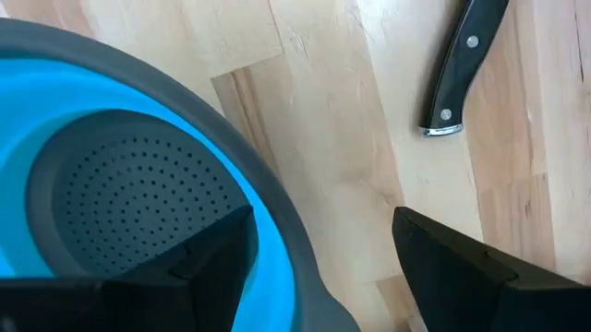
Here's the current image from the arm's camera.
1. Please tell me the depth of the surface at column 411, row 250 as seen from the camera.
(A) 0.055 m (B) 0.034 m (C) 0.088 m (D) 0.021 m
(C) 0.088 m
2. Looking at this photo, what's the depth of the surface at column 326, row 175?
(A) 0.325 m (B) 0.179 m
(B) 0.179 m
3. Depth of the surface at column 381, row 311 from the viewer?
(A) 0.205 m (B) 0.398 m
(A) 0.205 m
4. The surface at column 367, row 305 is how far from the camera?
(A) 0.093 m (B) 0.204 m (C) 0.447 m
(B) 0.204 m
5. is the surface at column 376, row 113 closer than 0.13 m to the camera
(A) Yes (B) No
(B) No
